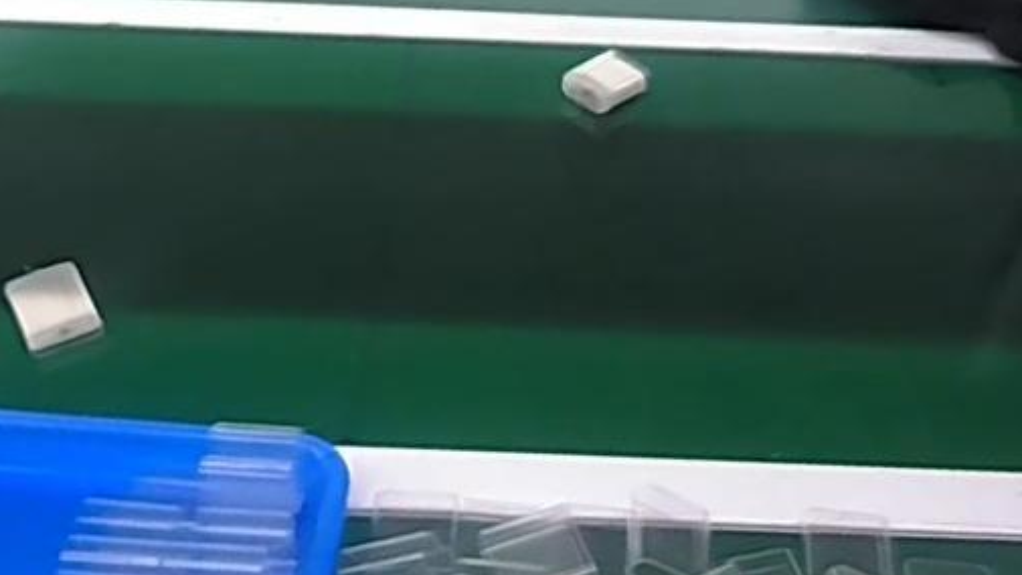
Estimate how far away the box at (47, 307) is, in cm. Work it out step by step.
Opposite edges: (37, 268), (70, 343)
Real span ≈ 4.8 cm
Apparent span = √((70 − 37)² + (343 − 268)²) = 82 px
Focal length ≈ 1140 px
Distance from the camera = focal length × real span / apparent span = 1140 × 4.8 / 82 = 66.7 cm
